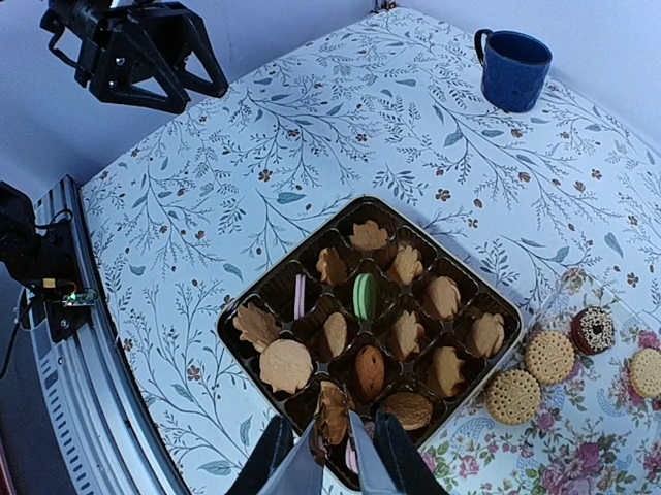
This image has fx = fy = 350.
- The floral cloth at pixel (375, 108): how far in front of the fingers, along the direction the hand points? I need it in cm. Just the number.
= 41.6
- Before grasping the floral cloth at pixel (375, 108), what lateral and vertical alignment move is needed? I need it in cm. Just the number. Use signs: + is right and up.
= (5.8, 6.3)
- Tell me if the round golden cookie at pixel (512, 392) is further right than the fingers.
= Yes
- What advance is still needed to bring the fingertips level with the round golden cookie at pixel (512, 392)? I need it in cm. Just the number.
= 10.6
